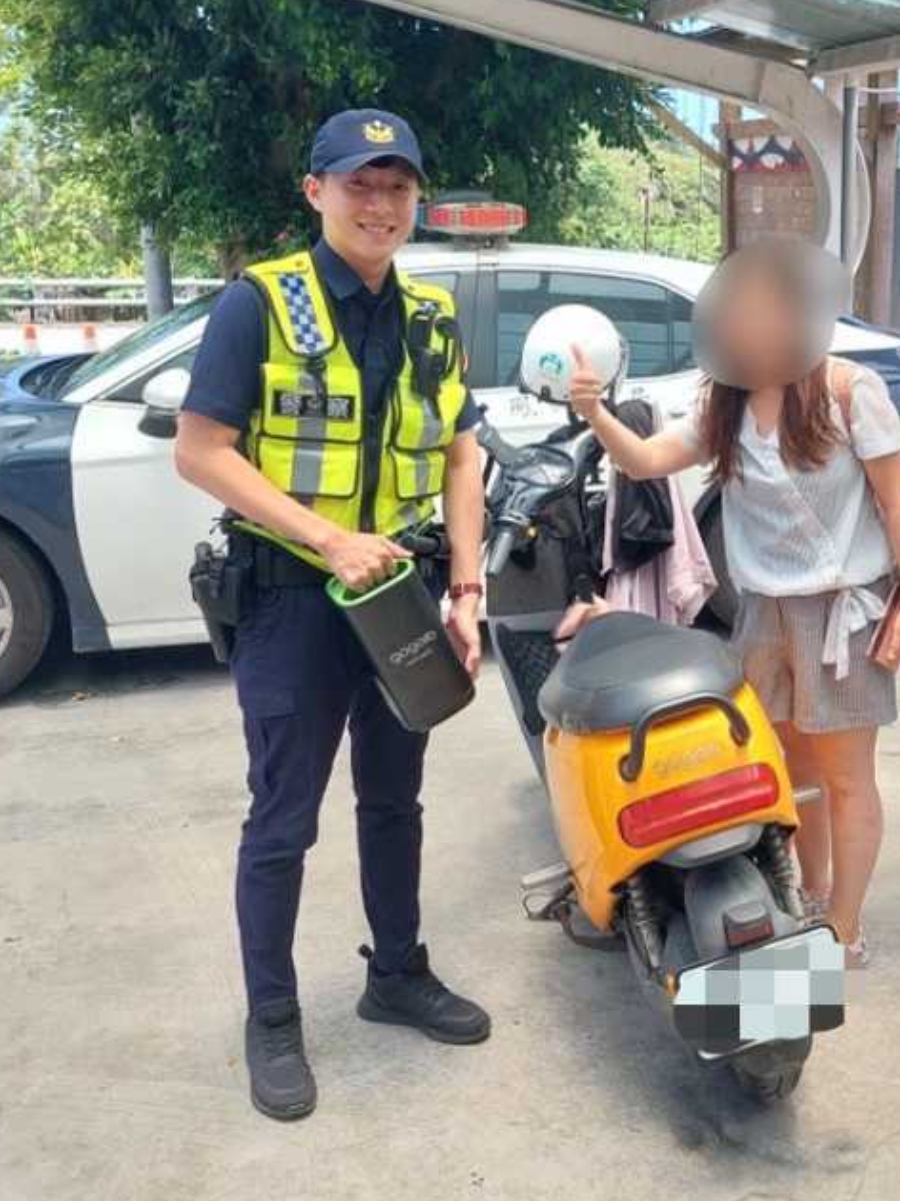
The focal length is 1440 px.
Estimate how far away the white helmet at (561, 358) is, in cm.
312.5
